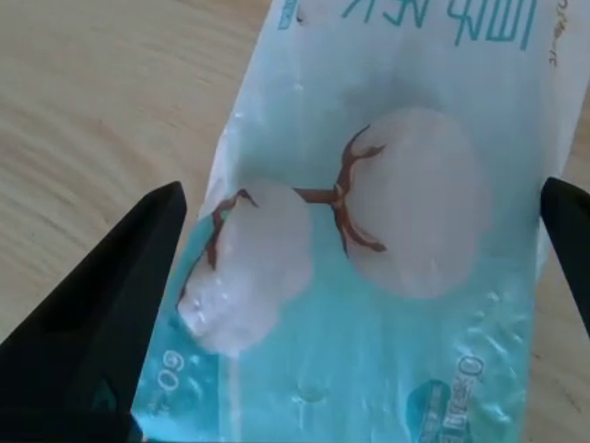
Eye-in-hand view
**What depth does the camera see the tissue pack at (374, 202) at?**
12 cm

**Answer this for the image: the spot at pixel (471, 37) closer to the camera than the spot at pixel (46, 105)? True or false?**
True

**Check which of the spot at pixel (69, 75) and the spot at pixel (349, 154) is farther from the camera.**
The spot at pixel (69, 75)

